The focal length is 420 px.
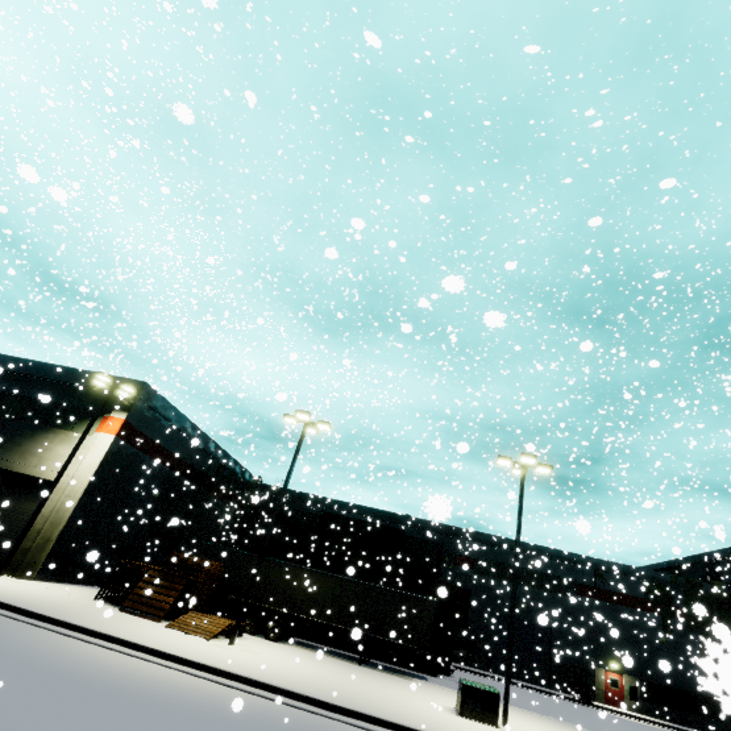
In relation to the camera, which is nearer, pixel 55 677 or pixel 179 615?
pixel 55 677

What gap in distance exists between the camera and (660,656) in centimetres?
3314

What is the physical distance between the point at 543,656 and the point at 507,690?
25.3m

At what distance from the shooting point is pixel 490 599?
36.7 metres

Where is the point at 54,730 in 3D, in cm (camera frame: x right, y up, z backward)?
(-503, -597, -699)

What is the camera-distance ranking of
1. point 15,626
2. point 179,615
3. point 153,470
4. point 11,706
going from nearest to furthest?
point 11,706 < point 15,626 < point 179,615 < point 153,470

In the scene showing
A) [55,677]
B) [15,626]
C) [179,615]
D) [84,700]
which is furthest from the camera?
[179,615]

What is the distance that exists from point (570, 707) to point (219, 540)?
2977cm

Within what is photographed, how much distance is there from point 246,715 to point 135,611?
12103 mm

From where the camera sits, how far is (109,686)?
9.65 meters

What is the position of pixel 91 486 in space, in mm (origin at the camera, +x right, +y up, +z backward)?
(-14483, -6559, -23069)

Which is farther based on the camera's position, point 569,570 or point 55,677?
point 569,570

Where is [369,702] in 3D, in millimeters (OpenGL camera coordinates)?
(168, -10656, -12999)

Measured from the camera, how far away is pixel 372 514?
41.5 metres

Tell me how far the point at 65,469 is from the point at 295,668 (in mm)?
14970

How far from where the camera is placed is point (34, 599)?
630 inches

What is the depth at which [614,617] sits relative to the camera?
1375 inches

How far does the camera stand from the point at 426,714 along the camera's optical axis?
523 inches

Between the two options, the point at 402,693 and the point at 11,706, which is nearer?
the point at 11,706

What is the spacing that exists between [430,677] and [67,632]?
65.8 ft

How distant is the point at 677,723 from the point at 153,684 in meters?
41.1

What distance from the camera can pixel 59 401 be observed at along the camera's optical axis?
25944mm

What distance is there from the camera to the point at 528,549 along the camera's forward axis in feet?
125
